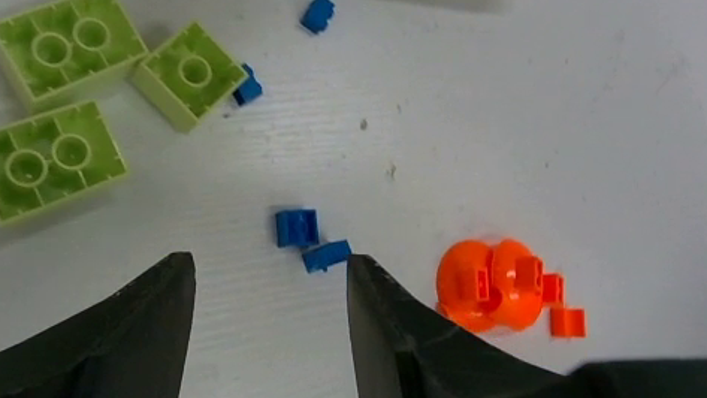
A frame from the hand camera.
gripper left or right of the lime-green brick @ 33,165?
Answer: Right
To reach the lime-green brick @ 33,165, does the small blue brick @ 295,223 need to go left or right, judging by the image?
Answer: Left
Does a 37 mm forward stroke of the gripper leave the fingertips short of the lime-green brick @ 33,165?
Answer: Yes
